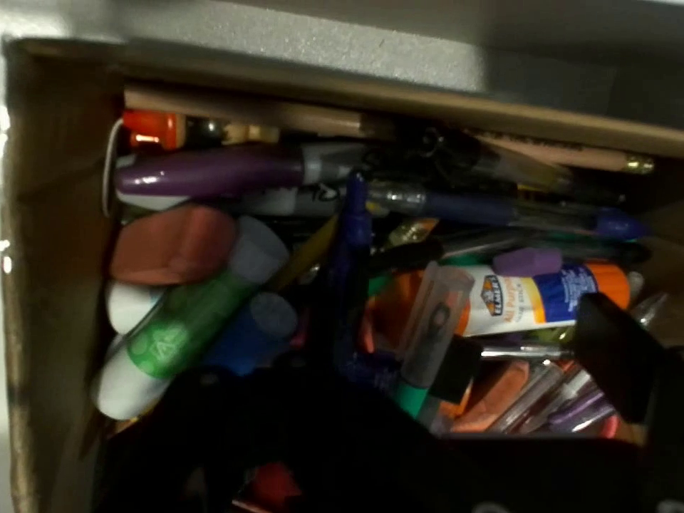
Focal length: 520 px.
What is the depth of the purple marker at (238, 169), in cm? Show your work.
Actual span ~ 6.7 cm
Opposite edges: (115, 179), (360, 161)
Apparent span = sqrt((360 - 115)**2 + (179 - 161)**2) = 246 px
Depth = focal length * actual span / apparent span = 520 * 6.7 / 246 = 14.2 cm
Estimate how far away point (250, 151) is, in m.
0.147
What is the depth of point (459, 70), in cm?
23.6
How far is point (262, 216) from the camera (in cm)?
16.4
